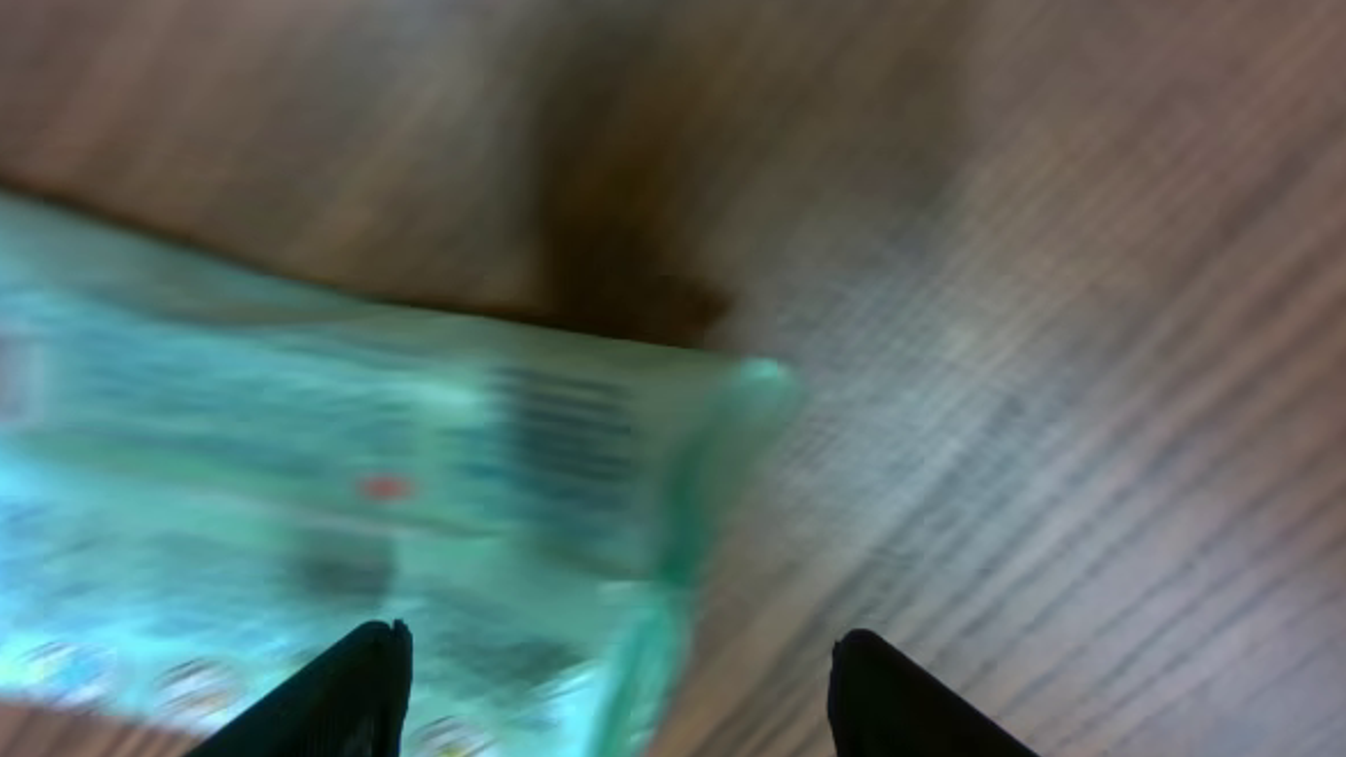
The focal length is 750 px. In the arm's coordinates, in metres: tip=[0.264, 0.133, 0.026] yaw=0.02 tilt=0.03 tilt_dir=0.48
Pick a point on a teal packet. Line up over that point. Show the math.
Teal packet: at (235, 462)
Going straight down, the gripper lands at: (620, 523)
Error right in the image ≈ -0.056 m
Error up in the image ≈ 0.018 m
Image right, in the arm's axes = (cos(yaw), sin(yaw)) = (cos(0.02), sin(0.02)) = (1.000, 0.020)
Image up, in the arm's axes = (-sin(yaw), cos(yaw)) = (-0.020, 1.000)
Move = error right * image right + error up * image up = -0.056 * (1.000, 0.020) + 0.018 * (-0.020, 1.000) = (-0.056, 0.017) m
Target = tip + move = (0.264, 0.133) + (-0.056, 0.017) = (0.208, 0.150) m
Length of the move = sqrt((-0.056)^2 + 0.017^2) = 0.059 m
Already lined up (within 0.02 m)? 0.059 >= 0.02, so no
